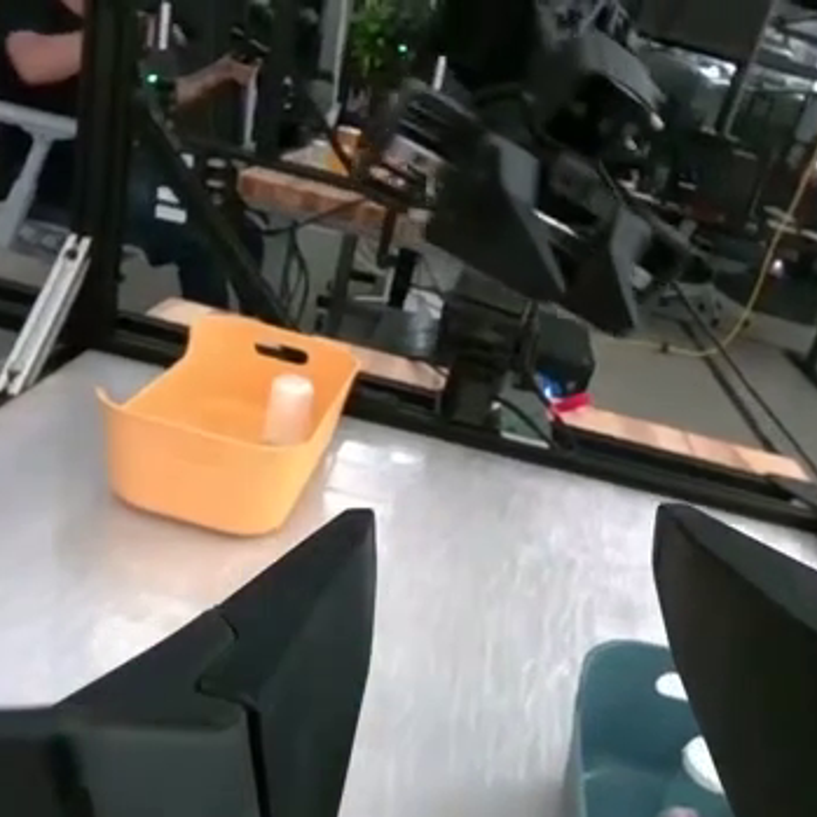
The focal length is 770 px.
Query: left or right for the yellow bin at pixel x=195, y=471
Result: Left
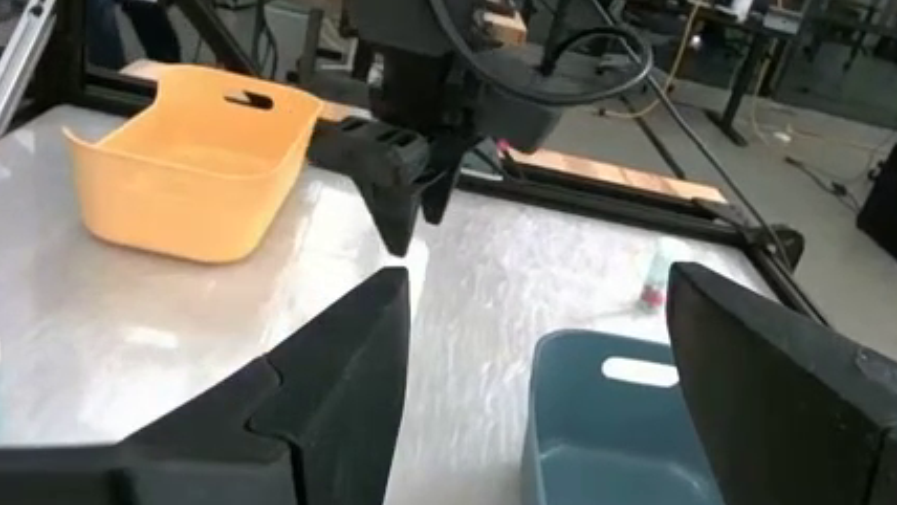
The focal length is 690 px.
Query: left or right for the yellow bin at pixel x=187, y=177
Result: Left
